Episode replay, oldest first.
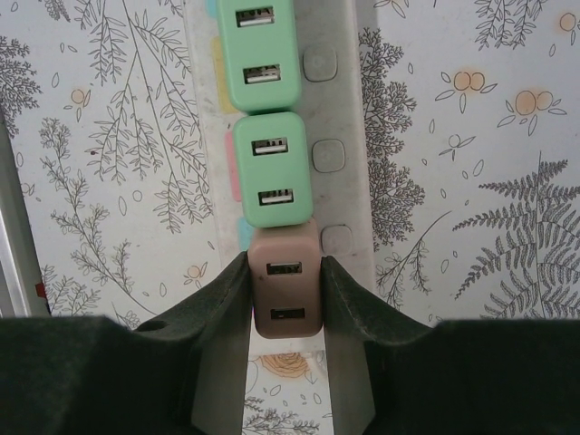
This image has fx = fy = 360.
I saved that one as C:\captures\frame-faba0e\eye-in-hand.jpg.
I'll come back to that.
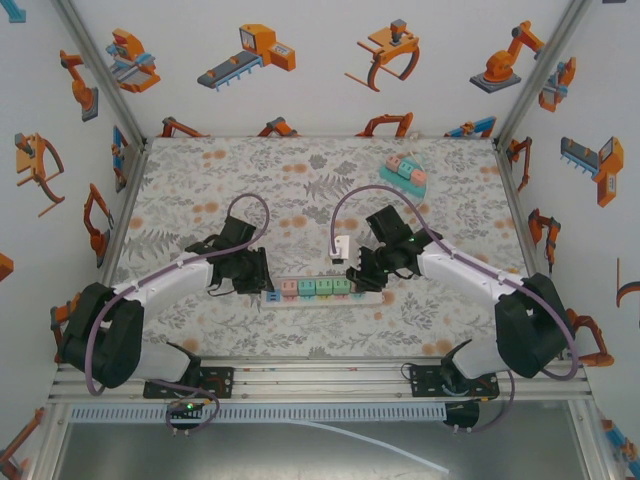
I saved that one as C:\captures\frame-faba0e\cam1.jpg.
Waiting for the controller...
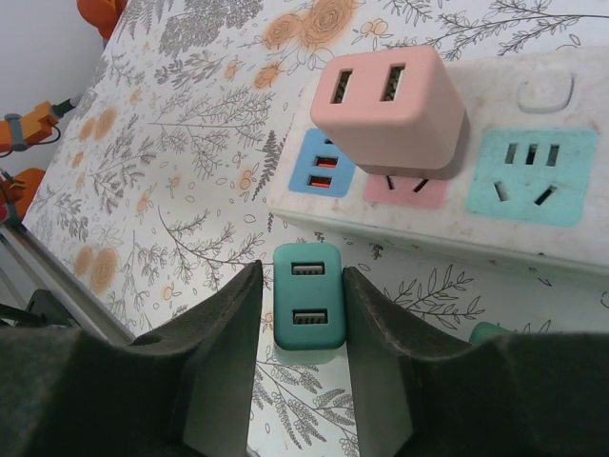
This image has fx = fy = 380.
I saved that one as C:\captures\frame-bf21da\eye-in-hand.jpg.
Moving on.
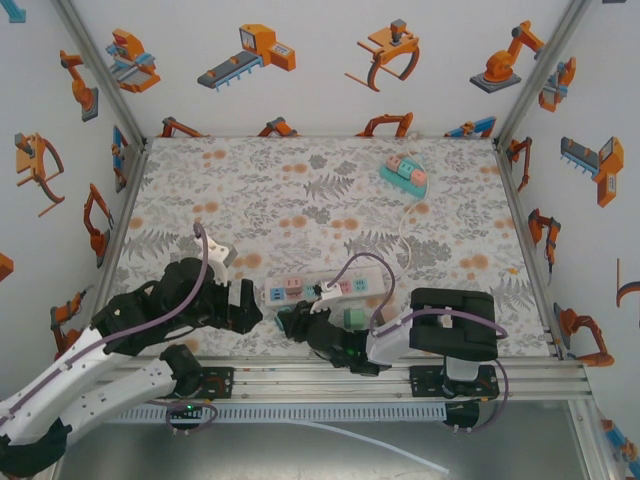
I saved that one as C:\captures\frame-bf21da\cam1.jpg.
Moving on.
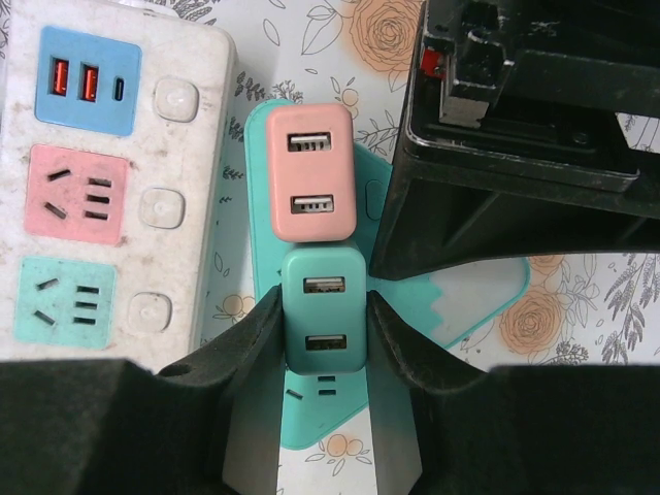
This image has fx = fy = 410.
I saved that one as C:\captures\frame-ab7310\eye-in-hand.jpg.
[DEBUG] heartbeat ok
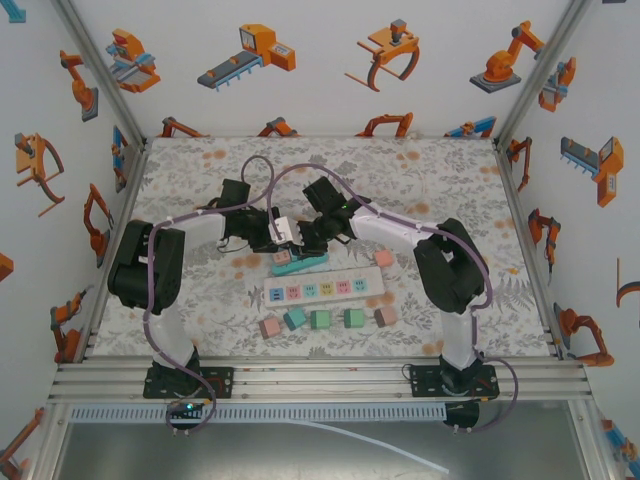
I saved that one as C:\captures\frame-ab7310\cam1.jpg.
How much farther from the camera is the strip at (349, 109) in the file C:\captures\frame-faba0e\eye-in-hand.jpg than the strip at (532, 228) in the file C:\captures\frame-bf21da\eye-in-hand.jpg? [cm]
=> 4.4 cm
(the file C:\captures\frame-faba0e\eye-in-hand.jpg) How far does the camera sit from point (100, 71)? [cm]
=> 19.3 cm
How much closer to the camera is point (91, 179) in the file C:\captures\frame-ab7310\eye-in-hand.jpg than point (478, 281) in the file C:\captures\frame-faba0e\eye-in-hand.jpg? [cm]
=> 6.1 cm
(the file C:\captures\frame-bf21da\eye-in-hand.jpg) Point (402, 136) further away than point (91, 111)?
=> No
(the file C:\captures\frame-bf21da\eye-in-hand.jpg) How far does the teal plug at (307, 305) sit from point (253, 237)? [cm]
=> 10.4 cm
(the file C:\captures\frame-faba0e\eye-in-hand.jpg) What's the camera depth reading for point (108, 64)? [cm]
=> 19.3 cm
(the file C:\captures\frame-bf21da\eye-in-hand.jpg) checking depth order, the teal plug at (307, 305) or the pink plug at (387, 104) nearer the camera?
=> The pink plug
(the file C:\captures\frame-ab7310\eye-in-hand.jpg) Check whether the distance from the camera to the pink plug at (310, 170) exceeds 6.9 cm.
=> Yes
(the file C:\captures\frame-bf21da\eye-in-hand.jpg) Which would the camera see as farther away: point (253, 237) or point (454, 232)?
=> Point (253, 237)
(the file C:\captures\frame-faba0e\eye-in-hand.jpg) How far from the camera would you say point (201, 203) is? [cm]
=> 20.7 cm
